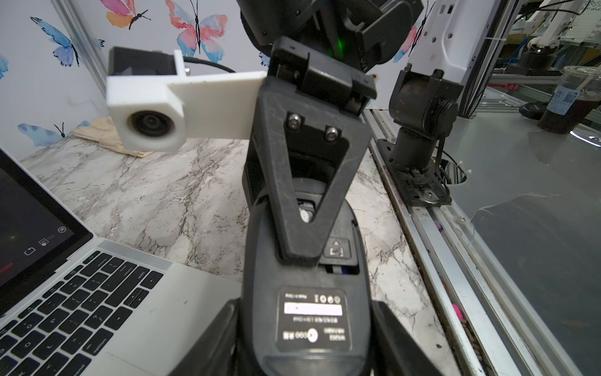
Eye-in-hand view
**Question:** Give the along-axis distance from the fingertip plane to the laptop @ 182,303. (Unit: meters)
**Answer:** 0.076

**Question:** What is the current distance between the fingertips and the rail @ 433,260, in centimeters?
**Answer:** 23.4

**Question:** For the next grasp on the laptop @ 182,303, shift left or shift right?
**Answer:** left

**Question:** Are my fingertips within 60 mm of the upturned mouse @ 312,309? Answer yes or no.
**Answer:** Yes

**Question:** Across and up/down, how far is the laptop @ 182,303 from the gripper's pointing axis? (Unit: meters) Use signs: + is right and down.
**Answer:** [-0.119, 0.097]

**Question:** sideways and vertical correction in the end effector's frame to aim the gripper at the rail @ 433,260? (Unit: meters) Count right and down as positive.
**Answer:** [0.161, 0.102]

